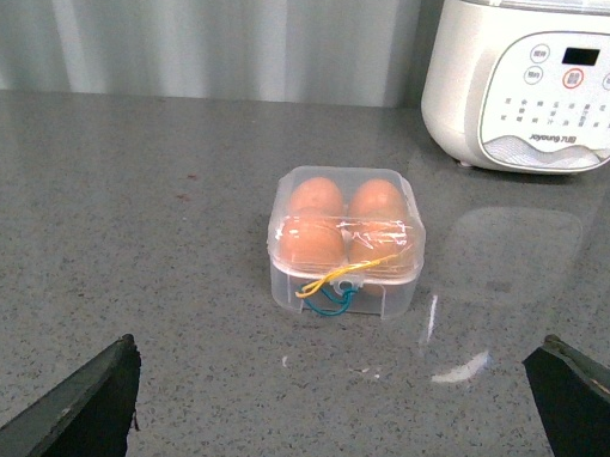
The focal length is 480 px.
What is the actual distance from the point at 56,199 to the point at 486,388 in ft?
1.251

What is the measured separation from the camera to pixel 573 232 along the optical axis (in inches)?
16.82

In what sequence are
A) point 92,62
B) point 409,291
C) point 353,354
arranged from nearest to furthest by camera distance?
point 353,354 < point 409,291 < point 92,62

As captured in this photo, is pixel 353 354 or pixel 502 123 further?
pixel 502 123

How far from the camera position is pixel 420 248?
11.65 inches

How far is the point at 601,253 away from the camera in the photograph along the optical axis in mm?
399

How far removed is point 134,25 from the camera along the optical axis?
2.247ft

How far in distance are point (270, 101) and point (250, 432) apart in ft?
1.940

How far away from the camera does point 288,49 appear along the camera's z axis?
0.706m

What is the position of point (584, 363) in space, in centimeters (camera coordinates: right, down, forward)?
(5.2, 2.5, 8.8)

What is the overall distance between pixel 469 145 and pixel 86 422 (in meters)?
0.490

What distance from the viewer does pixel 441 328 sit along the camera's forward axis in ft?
1.001

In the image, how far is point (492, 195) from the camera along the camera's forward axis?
48.3cm

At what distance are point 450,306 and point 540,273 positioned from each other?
9.3 cm

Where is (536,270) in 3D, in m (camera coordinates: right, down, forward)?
(0.179, 0.033, 0.371)

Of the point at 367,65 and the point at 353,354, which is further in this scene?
the point at 367,65

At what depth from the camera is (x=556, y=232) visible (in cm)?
42.6

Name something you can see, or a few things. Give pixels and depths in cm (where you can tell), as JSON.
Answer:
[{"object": "box", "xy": [347, 245], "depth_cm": 29.2}, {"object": "blue-yellow band", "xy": [335, 291]}]
